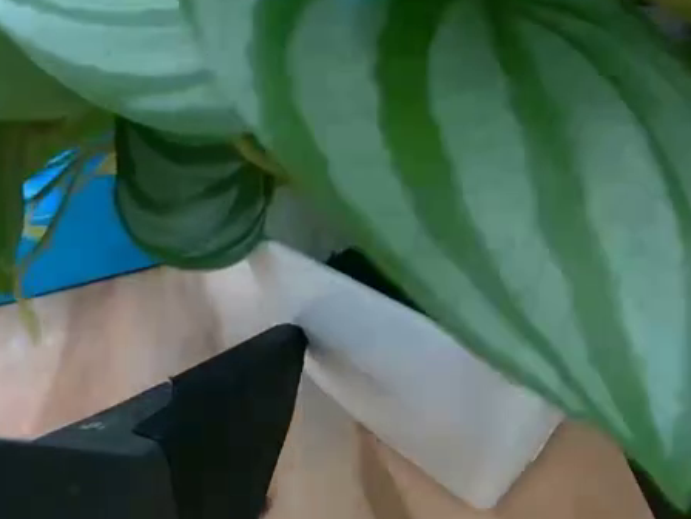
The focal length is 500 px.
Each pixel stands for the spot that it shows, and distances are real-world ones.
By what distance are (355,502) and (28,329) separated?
16.2 cm

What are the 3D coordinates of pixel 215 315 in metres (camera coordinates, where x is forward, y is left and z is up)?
(0.209, 0.052, -0.023)

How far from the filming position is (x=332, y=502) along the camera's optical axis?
0.137m

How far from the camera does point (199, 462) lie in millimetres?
65

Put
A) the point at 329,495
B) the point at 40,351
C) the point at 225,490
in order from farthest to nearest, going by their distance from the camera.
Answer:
the point at 40,351, the point at 329,495, the point at 225,490

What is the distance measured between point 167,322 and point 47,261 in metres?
0.056

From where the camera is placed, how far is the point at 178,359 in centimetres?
19.3

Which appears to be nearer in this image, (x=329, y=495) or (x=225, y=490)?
(x=225, y=490)

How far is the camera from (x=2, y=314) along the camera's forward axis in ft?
0.766

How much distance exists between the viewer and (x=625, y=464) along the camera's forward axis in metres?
0.127

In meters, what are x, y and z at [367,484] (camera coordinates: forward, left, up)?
(0.139, -0.007, -0.062)

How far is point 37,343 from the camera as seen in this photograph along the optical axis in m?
0.215

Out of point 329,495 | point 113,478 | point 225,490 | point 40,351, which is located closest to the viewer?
point 113,478

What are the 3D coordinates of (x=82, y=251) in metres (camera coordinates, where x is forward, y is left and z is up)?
(0.221, 0.108, 0.004)

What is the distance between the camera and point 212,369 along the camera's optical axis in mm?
81

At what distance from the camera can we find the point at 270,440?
0.292 ft

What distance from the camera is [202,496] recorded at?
0.067 m

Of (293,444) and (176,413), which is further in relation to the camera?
(293,444)

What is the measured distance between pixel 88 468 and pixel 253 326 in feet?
0.503

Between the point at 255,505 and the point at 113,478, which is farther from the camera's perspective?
the point at 255,505

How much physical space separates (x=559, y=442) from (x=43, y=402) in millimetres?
174

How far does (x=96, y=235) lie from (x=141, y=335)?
0.154 ft

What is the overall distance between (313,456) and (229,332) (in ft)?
0.222
